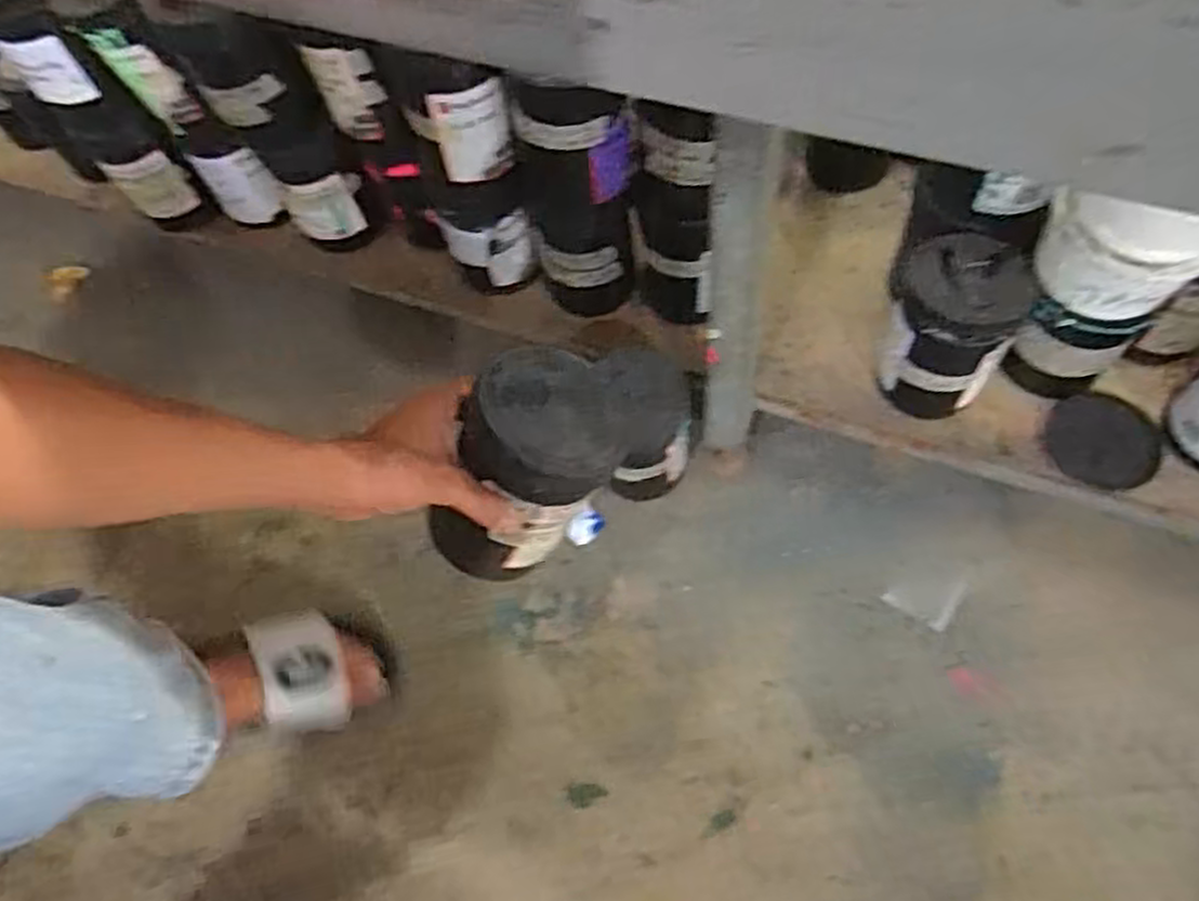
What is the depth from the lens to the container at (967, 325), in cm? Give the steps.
Opposite edges: (953, 232), (953, 415)
True span across the line of sight ~ 17.5 cm
Span in pixels = 415 - 232 = 183 px
Focal length ~ 820 px
Distance = focal length * true span / span in pixels = 820 * 17.5 / 183 = 78.4 cm
